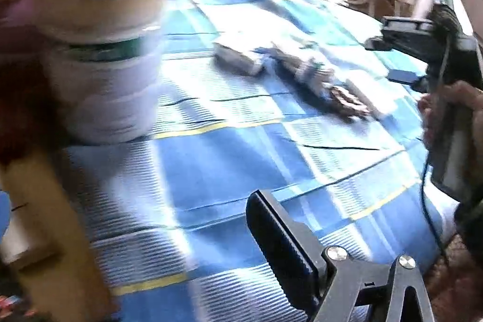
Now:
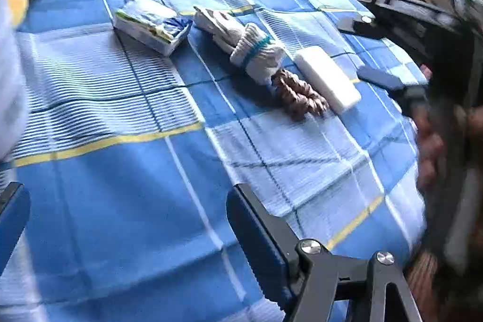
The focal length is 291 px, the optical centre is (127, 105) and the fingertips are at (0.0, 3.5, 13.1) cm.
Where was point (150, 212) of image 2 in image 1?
[251, 170]
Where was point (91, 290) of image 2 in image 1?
[215, 219]
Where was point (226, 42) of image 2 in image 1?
[293, 66]
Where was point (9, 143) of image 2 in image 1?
[149, 123]
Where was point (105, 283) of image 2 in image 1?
[224, 214]
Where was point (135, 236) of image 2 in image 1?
[242, 185]
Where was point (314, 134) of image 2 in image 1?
[360, 132]
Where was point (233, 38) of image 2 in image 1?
[297, 62]
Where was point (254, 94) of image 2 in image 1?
[315, 103]
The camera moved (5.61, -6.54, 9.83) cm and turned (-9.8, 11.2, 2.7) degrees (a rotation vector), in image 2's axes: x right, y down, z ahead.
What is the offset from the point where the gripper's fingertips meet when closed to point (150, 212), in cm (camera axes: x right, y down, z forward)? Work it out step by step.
Match in image 1: (251, 170)
Lens distortion: large, but it has little effect on this depth
Corrected for the turn = (251, 170) rotated by (9.8, -11.2, -2.7) degrees = (188, 113)
Shift in y = 113 - 212 = -99 px
Pixels from centre = 113 - 105 = 8 px
Depth = (focal length * move down - pixels from centre * move ahead) / shift = (291 * (-6.54) - 8 * 9.83) / (-99) = (-1903.14 - 78.64) / (-99) = -1981.78 / (-99) = 20.0 cm
Right of the camera: about 1.7 cm
Down from the camera: about 7.8 cm
From the fingertips = (right, down, depth) - fingertips = (1.7, 7.8, 20.0) - (0.0, 3.5, 13.1) = (1.7, 4.3, 6.9) cm
Between the fingers? no
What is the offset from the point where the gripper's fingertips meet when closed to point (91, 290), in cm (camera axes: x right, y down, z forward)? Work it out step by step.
Match in image 1: (215, 219)
Lens distortion: too large to triangulate
Depth: about 16.1 cm
Right of the camera: about -2.4 cm
Down from the camera: about 12.1 cm
From the fingertips = (right, down, depth) - fingertips = (-2.4, 12.1, 16.1) - (0.0, 3.5, 13.1) = (-2.4, 8.6, 3.0) cm
Between the fingers? no
